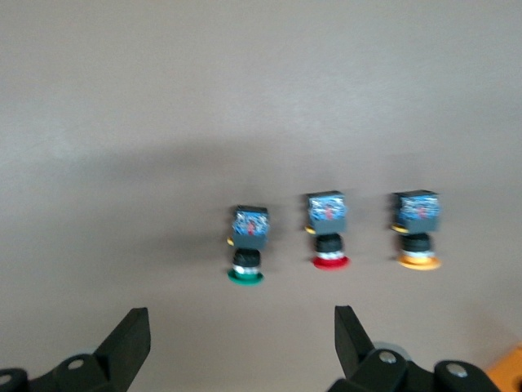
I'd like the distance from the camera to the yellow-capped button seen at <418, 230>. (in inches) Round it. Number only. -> 12
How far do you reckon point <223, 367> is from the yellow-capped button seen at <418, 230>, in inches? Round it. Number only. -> 11
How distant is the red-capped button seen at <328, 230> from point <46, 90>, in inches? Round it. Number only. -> 12
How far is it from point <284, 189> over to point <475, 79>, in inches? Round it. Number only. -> 8
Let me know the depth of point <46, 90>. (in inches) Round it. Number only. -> 12
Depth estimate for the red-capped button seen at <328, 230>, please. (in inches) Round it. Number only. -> 12
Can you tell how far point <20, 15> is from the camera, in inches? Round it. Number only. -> 12
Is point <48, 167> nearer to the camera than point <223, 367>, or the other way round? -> point <48, 167>
